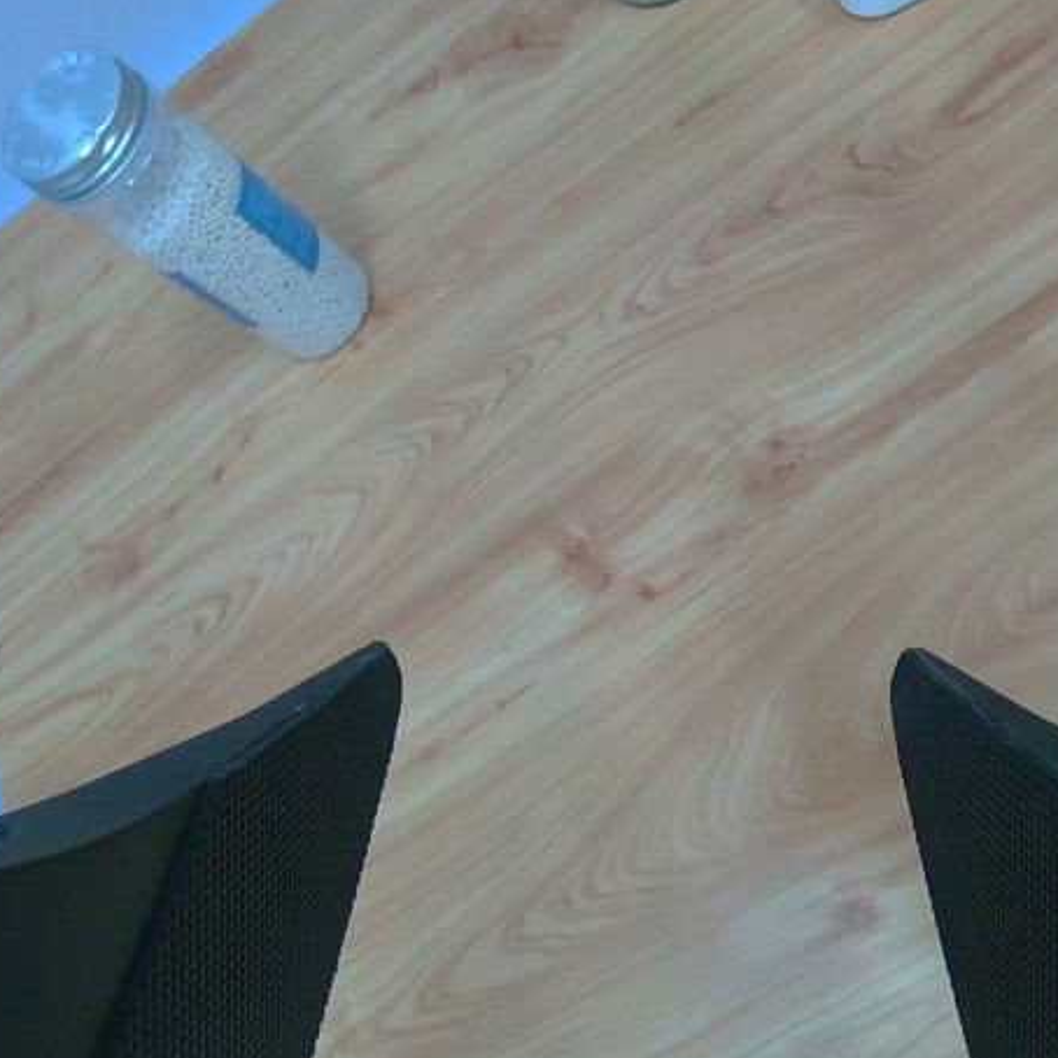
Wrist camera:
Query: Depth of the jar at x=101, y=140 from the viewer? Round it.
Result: 32 cm
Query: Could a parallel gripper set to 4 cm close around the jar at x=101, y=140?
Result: No
